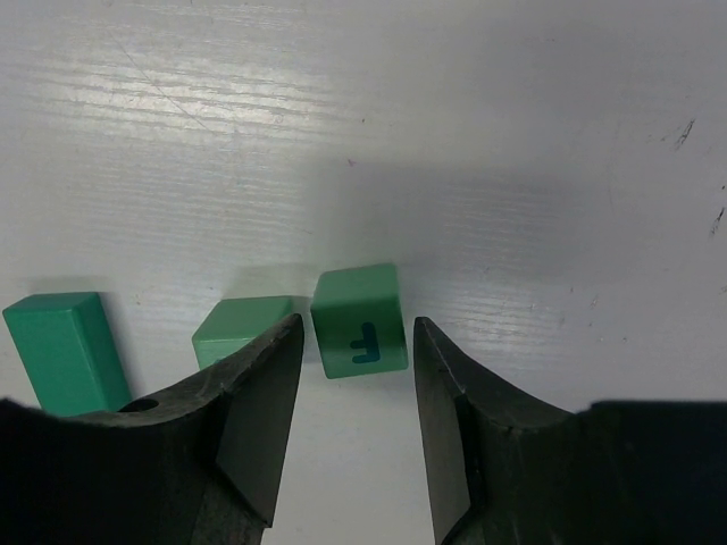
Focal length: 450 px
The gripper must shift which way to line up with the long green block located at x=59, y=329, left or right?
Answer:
I'd say left.
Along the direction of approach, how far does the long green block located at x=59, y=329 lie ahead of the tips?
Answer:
Around 0.008m to go.
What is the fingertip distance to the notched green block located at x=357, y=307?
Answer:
roughly 0.007m
